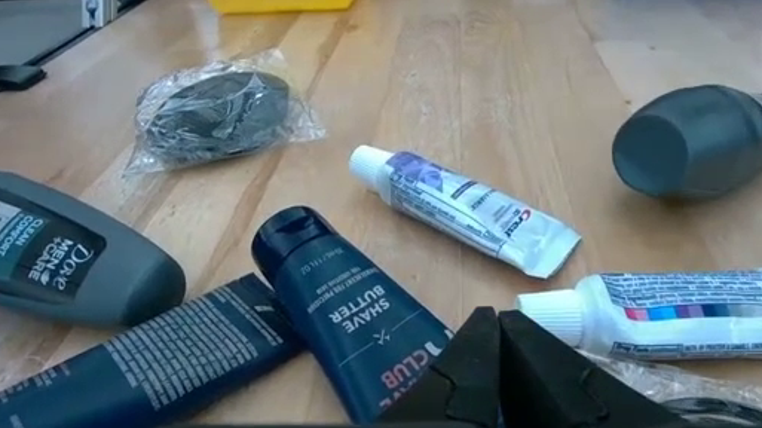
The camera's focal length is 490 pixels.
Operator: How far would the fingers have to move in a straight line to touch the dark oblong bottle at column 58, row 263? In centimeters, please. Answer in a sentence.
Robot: From the end effector fingertips to the dark oblong bottle at column 58, row 263 it is 15.0 cm.
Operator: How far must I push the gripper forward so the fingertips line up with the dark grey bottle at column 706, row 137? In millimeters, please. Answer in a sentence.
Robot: Only counting the approach direction, the dark grey bottle at column 706, row 137 is forward of the fingertip plane by 82 mm.
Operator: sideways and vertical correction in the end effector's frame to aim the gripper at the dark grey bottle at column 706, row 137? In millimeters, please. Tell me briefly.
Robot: Move 84 mm to the right and 31 mm up.
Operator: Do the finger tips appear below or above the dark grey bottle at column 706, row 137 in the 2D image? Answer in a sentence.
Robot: In the 2D image, the finger tips are below the dark grey bottle at column 706, row 137.
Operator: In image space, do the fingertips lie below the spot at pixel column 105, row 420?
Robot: No.
